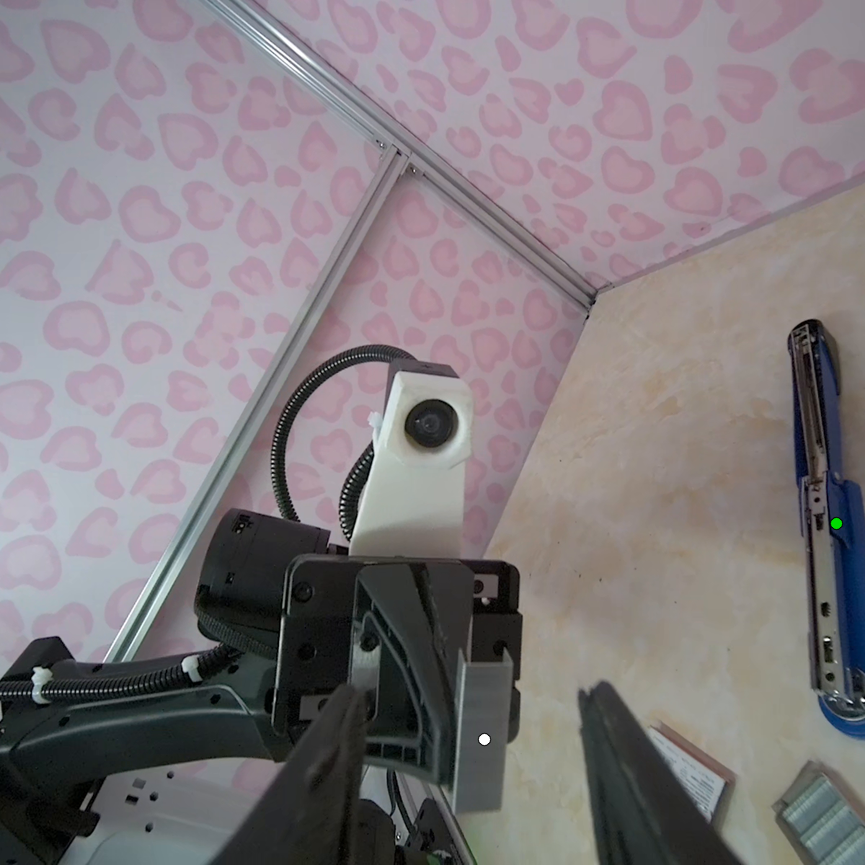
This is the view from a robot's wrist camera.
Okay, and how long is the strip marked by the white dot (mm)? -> approx. 38 mm
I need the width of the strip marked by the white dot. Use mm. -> approx. 14 mm
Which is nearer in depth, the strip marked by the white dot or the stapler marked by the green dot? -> the strip
